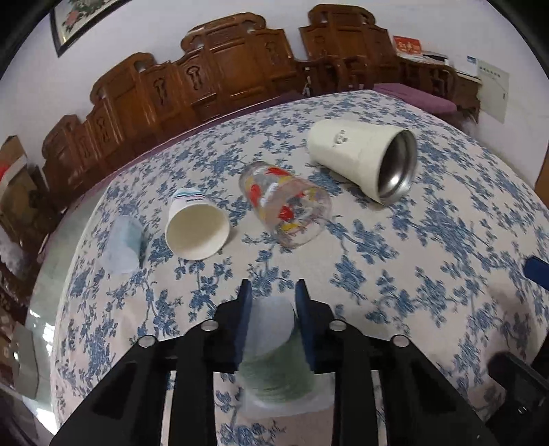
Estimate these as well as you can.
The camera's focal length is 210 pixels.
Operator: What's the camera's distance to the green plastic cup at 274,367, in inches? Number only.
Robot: 3.5
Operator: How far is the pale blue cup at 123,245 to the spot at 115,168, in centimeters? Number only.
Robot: 131.6
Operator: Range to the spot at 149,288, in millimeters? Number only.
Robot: 226
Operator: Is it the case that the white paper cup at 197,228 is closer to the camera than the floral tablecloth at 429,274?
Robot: no
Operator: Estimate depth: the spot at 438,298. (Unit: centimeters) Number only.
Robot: 14.1
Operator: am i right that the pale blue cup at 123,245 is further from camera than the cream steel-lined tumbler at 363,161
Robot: yes
